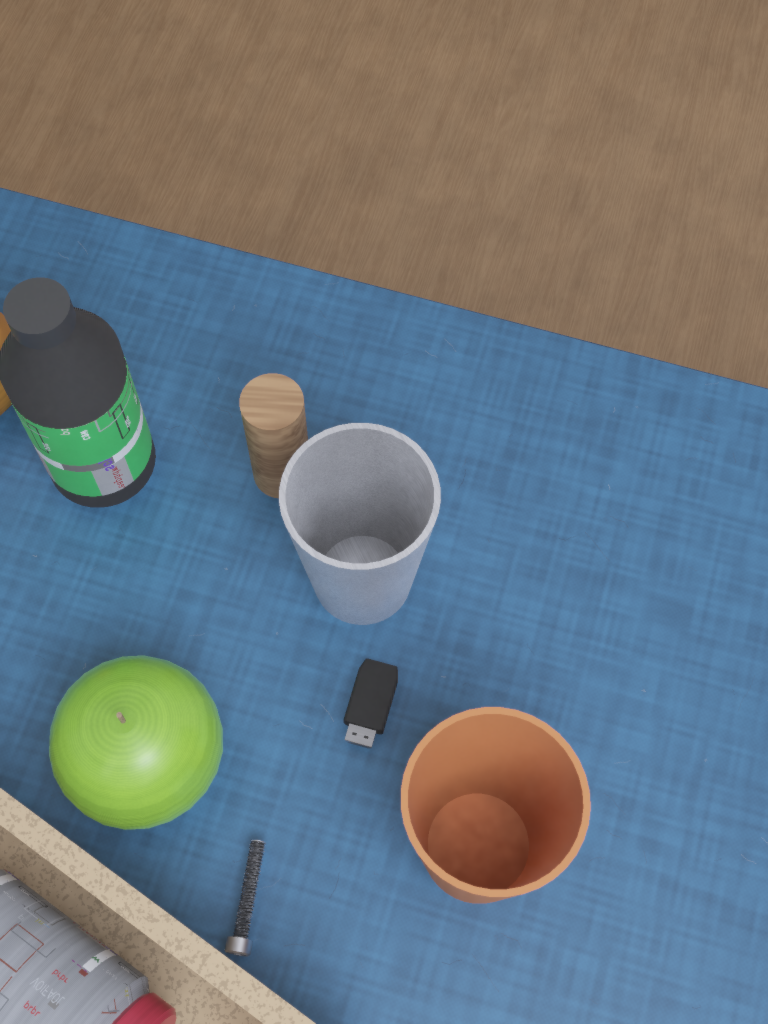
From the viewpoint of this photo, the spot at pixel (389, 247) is 1.543 m away.
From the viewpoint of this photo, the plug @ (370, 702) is 0.673 m away.
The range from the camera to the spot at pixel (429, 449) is 0.742 m.
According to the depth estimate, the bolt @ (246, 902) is 0.633 m from the camera.
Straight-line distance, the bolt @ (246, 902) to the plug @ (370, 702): 0.114 m.
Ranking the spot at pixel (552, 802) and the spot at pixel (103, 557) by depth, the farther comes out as the spot at pixel (103, 557).
